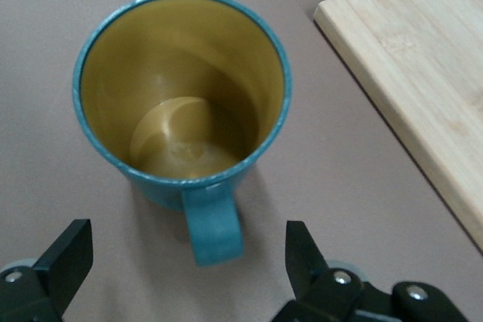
Moving your eyes upward from the bottom of the picture, which do you hit first: the cup or the handle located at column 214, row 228?
The handle
Taking the top-left corner as the origin, which would have the minimum y pixel coordinate, the cup or the handle?
The cup
